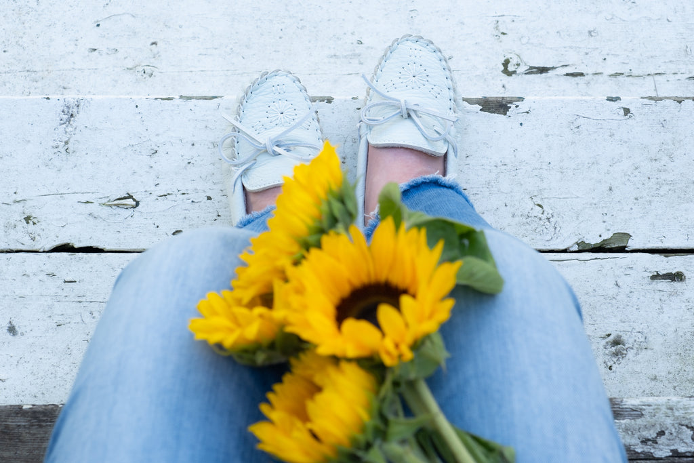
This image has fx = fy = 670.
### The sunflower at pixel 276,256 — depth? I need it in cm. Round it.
~36 centimetres.

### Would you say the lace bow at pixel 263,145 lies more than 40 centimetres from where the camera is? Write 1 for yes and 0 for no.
1

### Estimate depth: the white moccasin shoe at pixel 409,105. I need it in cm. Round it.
~65 centimetres.

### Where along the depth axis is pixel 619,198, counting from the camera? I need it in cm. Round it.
~64 centimetres.

